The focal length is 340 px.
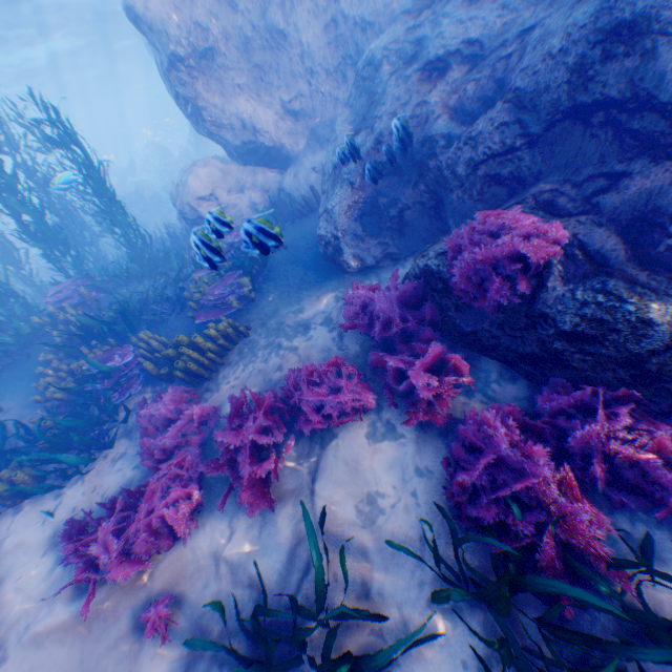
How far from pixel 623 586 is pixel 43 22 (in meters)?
36.8

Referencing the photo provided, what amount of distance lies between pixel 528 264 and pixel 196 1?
39.7 feet

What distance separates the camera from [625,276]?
358 cm

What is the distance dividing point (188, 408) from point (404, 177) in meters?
5.98

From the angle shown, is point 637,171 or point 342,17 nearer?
point 637,171

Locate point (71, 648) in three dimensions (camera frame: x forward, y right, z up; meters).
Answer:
(3.67, -2.89, -3.41)

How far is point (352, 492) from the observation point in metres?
3.96

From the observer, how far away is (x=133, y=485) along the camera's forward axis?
525cm

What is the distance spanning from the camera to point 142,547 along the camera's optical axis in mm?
4059

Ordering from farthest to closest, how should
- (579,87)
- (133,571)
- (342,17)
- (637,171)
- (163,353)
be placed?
(342,17) → (163,353) → (579,87) → (637,171) → (133,571)

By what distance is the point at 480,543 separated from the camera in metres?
3.04

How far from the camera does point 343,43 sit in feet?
34.5

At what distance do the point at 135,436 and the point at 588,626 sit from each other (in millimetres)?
6813

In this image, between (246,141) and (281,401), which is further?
(246,141)

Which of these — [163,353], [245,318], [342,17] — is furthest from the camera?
[342,17]

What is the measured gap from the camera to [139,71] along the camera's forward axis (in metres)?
42.6

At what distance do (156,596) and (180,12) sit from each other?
13.3 metres

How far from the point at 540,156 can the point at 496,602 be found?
227 inches

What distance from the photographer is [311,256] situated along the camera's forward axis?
8008mm

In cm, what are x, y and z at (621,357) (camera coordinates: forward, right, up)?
(331, 281, -21)

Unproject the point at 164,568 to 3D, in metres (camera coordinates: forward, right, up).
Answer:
(4.02, -2.06, -2.78)

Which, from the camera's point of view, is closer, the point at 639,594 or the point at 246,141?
the point at 639,594

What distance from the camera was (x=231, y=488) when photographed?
429cm
